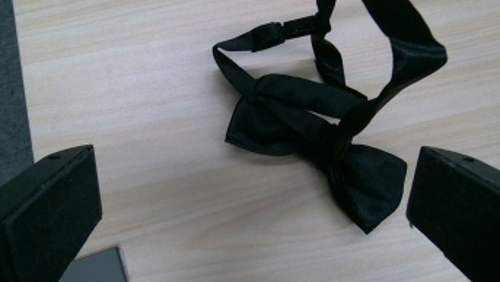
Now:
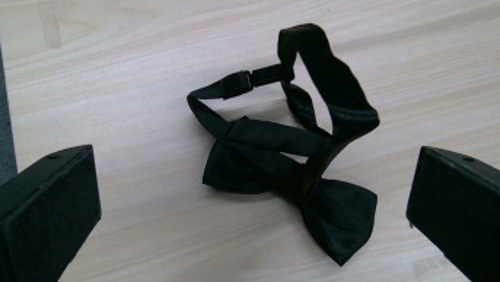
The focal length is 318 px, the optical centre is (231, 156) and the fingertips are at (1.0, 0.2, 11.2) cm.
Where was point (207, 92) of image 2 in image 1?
[235, 44]
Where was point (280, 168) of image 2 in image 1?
[310, 128]
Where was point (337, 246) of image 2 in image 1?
[364, 213]
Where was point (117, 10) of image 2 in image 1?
out of view
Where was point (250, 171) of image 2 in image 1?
[276, 131]
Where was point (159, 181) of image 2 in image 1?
[178, 139]
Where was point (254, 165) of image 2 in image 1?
[282, 123]
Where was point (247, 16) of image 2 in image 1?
out of view
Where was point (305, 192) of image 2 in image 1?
[336, 153]
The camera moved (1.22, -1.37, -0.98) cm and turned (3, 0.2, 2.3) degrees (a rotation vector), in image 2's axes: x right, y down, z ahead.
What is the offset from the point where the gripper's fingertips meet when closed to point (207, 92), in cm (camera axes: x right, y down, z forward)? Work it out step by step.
In image 1: (235, 44)
Lens distortion: small
With the camera's turn undone = (235, 44) rotated by (-3, -0.2, -2.3) degrees = (230, 62)
Parallax in y = 62 − 92 = -30 px
Pixels from centre = 62 − 156 = -94 px
Depth = (focal length × move down − pixels from centre × move ahead) / parallax = (318 × (-1.37) − (-94) × (-0.98)) / (-30) = (-435.66 − 92.12) / (-30) = -527.78 / (-30) = 17.6 cm
Right of the camera = (x − centre x) × depth / focal length = (207 − 231) × 17.6 / 318 = -1.3 cm
Down from the camera = (y − centre y) × depth / focal length = (92 − 156) × 17.6 / 318 = -3.5 cm
Offset = (right, down, depth) − fingertips = (-1.3, -3.5, 17.6) − (1.0, 0.2, 11.2) = (-2.3, -3.7, 6.4) cm
Between the fingers? no
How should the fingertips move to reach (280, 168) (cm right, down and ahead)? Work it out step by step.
In image 1: (310, 128)
Lens distortion: small
With the camera's turn undone = (310, 128) rotated by (-3, -0.2, -2.3) degrees = (308, 142)
Parallax in x = 308 − 280 = 28 px
Pixels from centre = 308 − 231 = 77 px
Depth = (focal length × move right − pixels from centre × move ahead) / parallax = (318 × 1.22 − 77 × (-0.98)) / 28 = (387.96 − (-75.46)) / 28 = 463.42 / 28 = 16.6 cm
Right of the camera = (x − centre x) × depth / focal length = (280 − 231) × 16.6 / 318 = 2.6 cm
Down from the camera = (y − centre y) × depth / focal length = (168 − 156) × 16.6 / 318 = 0.6 cm
Offset = (right, down, depth) − fingertips = (2.6, 0.6, 16.6) − (1.0, 0.2, 11.2) = (1.6, 0.4, 5.4) cm
Between the fingers? no
